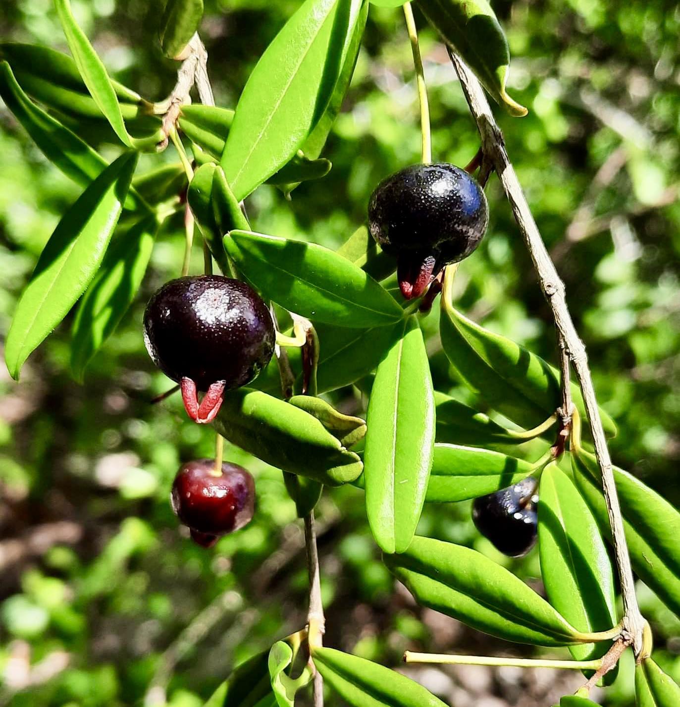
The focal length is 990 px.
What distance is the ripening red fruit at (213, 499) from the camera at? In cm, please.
17cm.
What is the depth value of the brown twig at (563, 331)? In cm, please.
14cm.
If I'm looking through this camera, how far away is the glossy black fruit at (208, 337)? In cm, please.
12cm.
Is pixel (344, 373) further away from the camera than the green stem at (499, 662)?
Yes.
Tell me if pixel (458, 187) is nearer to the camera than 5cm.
No.
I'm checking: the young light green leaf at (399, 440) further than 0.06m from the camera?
Yes.
